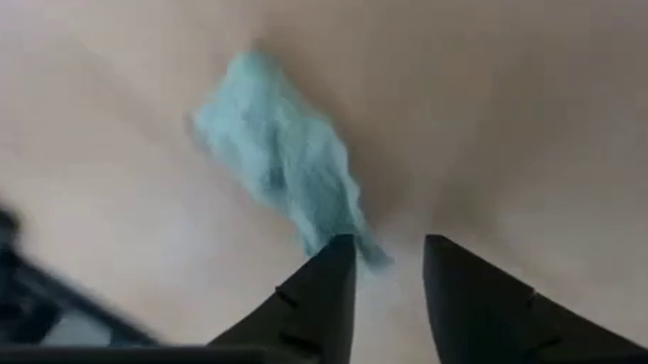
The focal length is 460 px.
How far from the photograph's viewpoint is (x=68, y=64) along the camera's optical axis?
0.110 m

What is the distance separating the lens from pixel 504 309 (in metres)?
0.068

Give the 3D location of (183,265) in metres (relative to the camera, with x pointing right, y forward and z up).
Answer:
(-0.044, 0.148, -0.027)

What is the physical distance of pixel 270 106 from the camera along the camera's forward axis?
0.098 m

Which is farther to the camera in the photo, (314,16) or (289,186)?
(289,186)

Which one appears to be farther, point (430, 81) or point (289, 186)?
point (289, 186)

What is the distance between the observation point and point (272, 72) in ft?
0.309

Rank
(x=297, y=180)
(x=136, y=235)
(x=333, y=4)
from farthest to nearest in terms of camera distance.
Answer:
(x=136, y=235), (x=297, y=180), (x=333, y=4)

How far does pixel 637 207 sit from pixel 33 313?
184 mm

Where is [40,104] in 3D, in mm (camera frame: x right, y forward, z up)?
(-74, 121, 20)

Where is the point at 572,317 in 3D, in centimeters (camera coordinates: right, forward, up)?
(3.6, 6.5, -2.0)

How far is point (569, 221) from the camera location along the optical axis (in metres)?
0.096

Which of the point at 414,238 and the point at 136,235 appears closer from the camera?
the point at 414,238

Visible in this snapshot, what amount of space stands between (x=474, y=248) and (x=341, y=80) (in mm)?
52

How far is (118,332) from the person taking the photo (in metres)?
0.169

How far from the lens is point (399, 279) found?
122 mm

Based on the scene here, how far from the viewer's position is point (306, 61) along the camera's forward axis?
91 millimetres

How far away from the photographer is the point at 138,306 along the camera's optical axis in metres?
0.172

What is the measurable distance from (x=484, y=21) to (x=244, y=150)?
0.059 meters

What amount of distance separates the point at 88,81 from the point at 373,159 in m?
0.071

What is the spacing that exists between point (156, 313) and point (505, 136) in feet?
0.460

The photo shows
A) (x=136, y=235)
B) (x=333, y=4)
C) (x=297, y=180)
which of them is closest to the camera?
(x=333, y=4)

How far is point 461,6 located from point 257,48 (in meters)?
0.041
